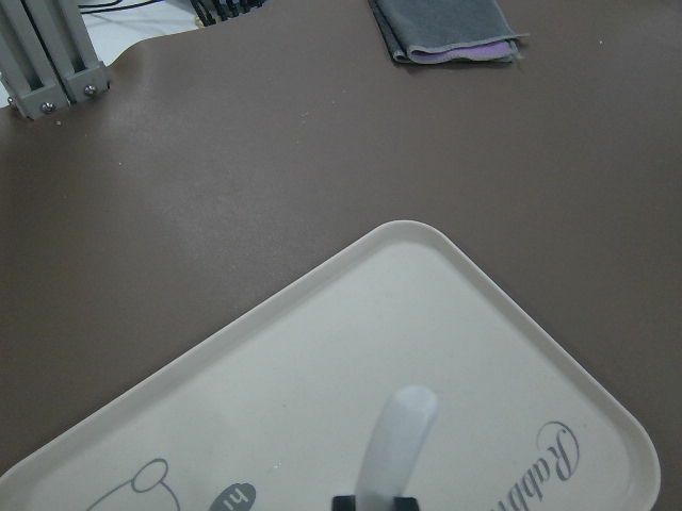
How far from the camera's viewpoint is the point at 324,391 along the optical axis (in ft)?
0.945

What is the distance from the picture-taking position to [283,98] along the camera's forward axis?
408 millimetres

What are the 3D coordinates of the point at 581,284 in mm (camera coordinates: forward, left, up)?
(343, -166, -18)

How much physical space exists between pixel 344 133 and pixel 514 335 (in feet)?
0.656

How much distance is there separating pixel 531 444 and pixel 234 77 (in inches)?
13.85

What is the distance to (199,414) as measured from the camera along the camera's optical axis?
27.5cm

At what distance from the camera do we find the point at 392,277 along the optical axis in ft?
1.084

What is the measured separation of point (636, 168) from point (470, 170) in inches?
5.63

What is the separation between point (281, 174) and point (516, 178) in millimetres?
182

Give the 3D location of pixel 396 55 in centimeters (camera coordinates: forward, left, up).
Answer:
(44.1, -4.9, 18.1)

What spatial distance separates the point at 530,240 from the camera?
359mm

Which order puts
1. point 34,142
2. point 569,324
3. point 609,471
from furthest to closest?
point 34,142
point 569,324
point 609,471

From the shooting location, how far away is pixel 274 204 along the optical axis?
1.158ft

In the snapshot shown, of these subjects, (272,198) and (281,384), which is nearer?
(281,384)

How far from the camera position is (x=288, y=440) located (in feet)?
0.893

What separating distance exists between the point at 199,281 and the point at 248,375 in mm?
71

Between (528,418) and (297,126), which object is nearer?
(528,418)

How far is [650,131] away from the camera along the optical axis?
1.416 feet

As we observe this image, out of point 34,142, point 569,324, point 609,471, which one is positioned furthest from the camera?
point 34,142

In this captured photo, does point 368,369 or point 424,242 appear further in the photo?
point 424,242

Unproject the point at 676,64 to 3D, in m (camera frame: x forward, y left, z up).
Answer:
(0.487, -0.331, 0.192)

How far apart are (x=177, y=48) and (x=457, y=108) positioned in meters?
0.246

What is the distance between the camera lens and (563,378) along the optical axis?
0.305m
